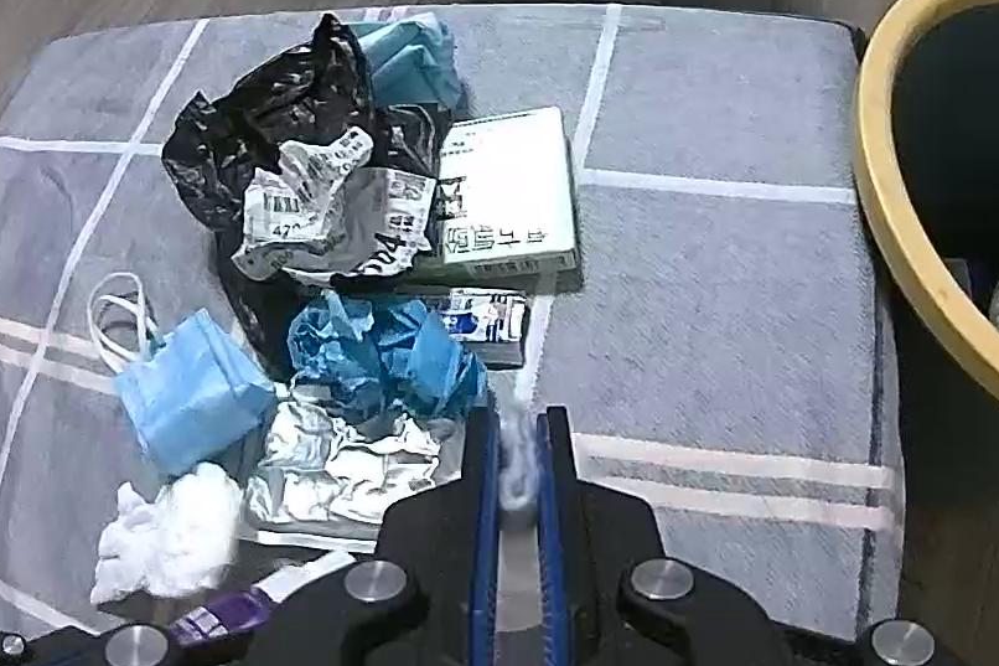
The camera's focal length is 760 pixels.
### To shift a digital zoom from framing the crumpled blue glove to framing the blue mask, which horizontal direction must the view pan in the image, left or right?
Left.

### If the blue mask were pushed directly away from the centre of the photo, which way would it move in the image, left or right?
Left.

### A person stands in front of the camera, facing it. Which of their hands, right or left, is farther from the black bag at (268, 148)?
Left.

